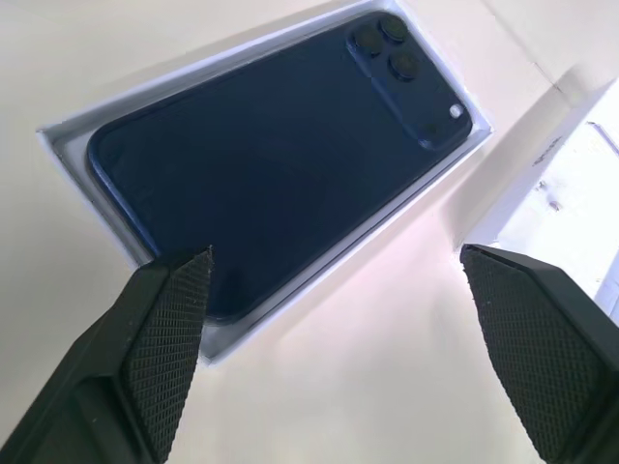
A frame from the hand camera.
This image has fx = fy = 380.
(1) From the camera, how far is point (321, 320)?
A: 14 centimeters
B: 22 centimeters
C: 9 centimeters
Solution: A
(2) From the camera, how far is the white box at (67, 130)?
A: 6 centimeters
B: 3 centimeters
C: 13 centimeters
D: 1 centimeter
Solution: C
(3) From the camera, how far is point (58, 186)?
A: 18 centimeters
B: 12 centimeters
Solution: B
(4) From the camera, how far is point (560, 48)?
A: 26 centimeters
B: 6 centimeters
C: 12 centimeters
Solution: A
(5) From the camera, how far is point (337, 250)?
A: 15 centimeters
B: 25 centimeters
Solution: A
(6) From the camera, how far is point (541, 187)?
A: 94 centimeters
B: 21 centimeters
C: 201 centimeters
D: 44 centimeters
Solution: B
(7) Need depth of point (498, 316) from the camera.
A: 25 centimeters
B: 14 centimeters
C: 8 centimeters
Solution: C
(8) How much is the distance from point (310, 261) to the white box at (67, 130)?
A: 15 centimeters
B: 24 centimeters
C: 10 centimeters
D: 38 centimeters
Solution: C
